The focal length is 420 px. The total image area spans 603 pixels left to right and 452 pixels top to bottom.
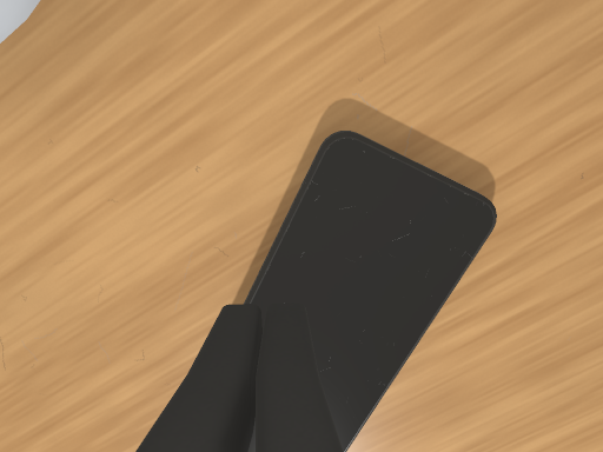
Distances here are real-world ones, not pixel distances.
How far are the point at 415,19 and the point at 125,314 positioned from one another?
158mm

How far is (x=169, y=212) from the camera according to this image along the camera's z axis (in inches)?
6.35

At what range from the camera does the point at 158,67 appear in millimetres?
145

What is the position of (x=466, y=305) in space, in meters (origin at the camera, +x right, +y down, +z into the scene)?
(0.069, 0.033, 0.174)

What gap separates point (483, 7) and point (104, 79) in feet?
0.429

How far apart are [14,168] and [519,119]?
18.6 cm

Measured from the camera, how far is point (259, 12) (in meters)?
0.139

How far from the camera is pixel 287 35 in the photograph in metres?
0.141

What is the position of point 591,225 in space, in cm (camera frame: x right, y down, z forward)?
(11.3, 0.0, 16.3)

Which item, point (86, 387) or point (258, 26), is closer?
point (258, 26)

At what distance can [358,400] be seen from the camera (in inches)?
7.08

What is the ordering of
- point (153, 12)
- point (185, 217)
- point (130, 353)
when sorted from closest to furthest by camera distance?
point (153, 12) < point (185, 217) < point (130, 353)

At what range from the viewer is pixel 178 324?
0.177 metres

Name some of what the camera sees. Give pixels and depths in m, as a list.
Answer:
- phone (369, 265): 0.159 m

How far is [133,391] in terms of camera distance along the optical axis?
0.188 metres

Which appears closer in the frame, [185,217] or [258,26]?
[258,26]

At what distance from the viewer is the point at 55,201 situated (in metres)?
0.160

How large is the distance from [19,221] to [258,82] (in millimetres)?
107
